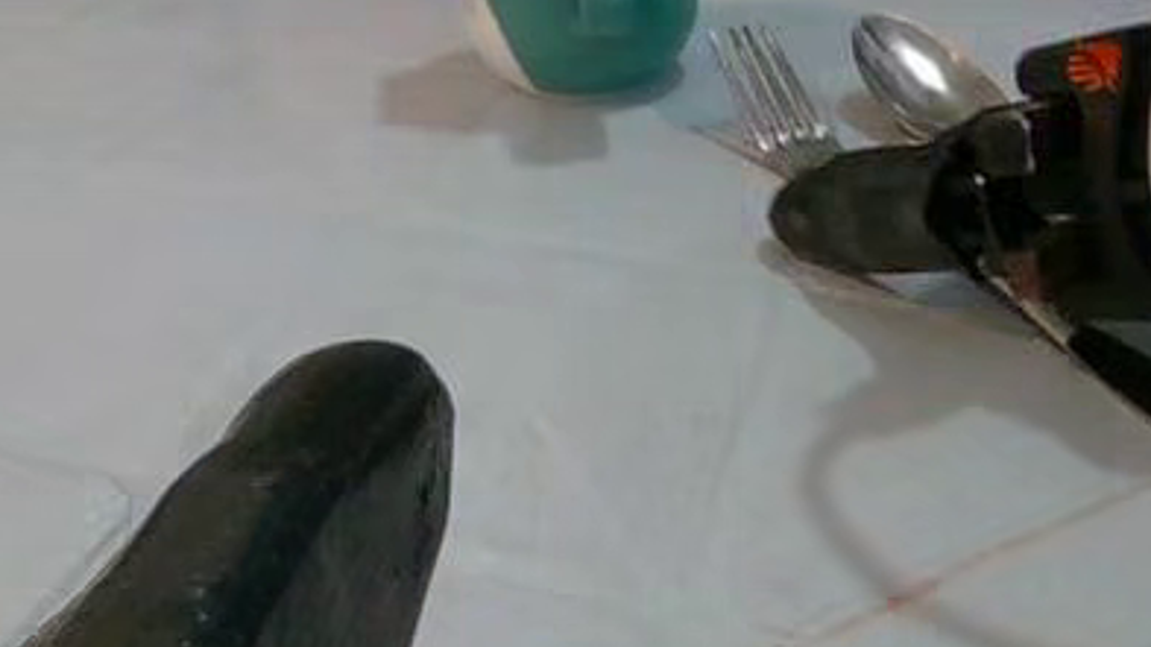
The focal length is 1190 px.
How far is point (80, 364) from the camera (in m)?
0.266
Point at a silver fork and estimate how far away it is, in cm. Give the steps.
Location: (789, 136)
Edge pixels: (738, 111), (801, 80)
Span in pixels = √((801 - 738)² + (111 - 80)²) = 70 px
Real span ≈ 2.2 cm
Depth = focal length × real span / span in pixels = 1190 × 2.2 / 70 = 37.4 cm
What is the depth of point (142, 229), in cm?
32.1
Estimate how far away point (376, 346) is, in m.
0.097
